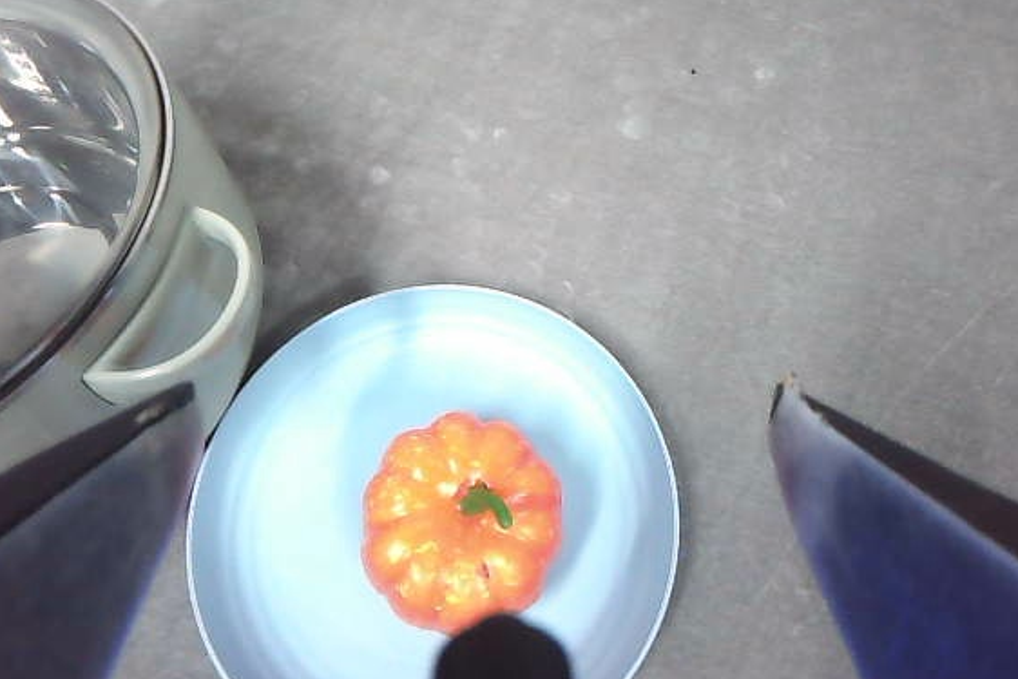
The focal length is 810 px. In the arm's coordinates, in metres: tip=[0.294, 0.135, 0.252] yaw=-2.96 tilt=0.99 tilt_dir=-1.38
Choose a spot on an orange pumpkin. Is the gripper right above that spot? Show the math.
Orange pumpkin: pixel (464, 502)
Going straight down, the gripper lands at: (486, 652)
Offset right in the image ≈ -0.009 m
Offset up in the image ≈ 0.040 m
Image right, in the arm's axes = (cos(yaw), sin(yaw)) = (cos(-2.96), sin(-2.96)) = (-0.984, -0.181)
Image up, in the arm's axes = (-sin(yaw), cos(yaw)) = (0.181, -0.984)
Move = offset right × image right + offset up × image up = -0.009 × (-0.984, -0.181) + 0.040 × (0.181, -0.984) = (0.016, -0.038) m
New position = tip + move = (0.294, 0.135) + (0.016, -0.038) = (0.310, 0.097) m
Distance to move = √(0.016² + (-0.038)²) = 0.041 m
Lined up (within 0.02 m)? 0.041 ≥ 0.02, so no
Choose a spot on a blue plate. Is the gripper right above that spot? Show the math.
Blue plate: pixel (287, 603)
Going straight down, the gripper lands at: (486, 652)
Offset right in the image ≈ -0.082 m
Offset up in the image ≈ 0.018 m
Image right, in the arm's axes = (cos(yaw), sin(yaw)) = (cos(-2.96), sin(-2.96)) = (-0.984, -0.181)
Image up, in the arm's axes = (-sin(yaw), cos(yaw)) = (0.181, -0.984)
Move = offset right × image right + offset up × image up = -0.082 × (-0.984, -0.181) + 0.018 × (0.181, -0.984) = (0.084, -0.003) m
New position = tip + move = (0.294, 0.135) + (0.084, -0.003) = (0.378, 0.132) m
Distance to move = √(0.084² + (-0.003)²) = 0.084 m
Lined up (within 0.02 m)? 0.084 ≥ 0.02, so no
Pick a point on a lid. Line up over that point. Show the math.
Lid: pixel (29, 122)
Going straight down, the gripper lands at: (486, 652)
Offset right in the image ≈ -0.222 m
Offset up in the image ≈ 0.219 m
Image right, in the arm's axes = (cos(yaw), sin(yaw)) = (cos(-2.96), sin(-2.96)) = (-0.984, -0.181)
Image up, in the arm's axes = (-sin(yaw), cos(yaw)) = (0.181, -0.984)
Move = offset right × image right + offset up × image up = -0.222 × (-0.984, -0.181) + 0.219 × (0.181, -0.984) = (0.258, -0.175) m
New position = tip + move = (0.294, 0.135) + (0.258, -0.175) = (0.552, -0.040) m
Distance to move = √(0.258² + (-0.175)²) = 0.312 m
Lined up before the move (within 0.02 m)? 0.312 ≥ 0.02, so no
